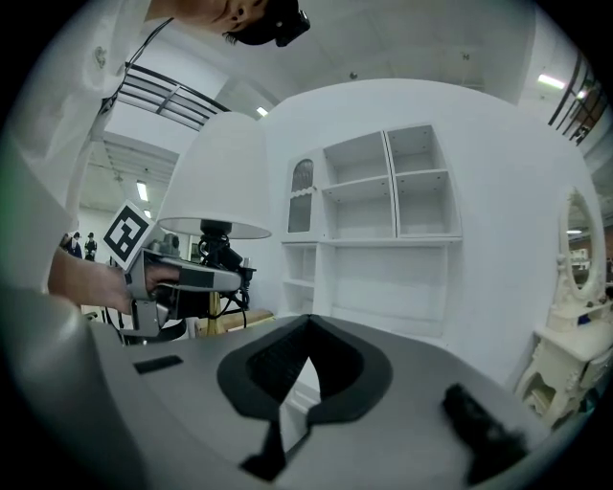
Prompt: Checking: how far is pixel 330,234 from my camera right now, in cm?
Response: 94.1cm

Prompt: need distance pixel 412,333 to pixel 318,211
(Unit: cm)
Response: 91.3cm

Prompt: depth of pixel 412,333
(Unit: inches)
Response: 25.5in

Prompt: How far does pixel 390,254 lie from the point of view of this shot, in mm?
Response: 805mm

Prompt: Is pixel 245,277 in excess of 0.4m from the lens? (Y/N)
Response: N

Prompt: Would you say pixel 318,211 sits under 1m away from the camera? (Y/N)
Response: Y

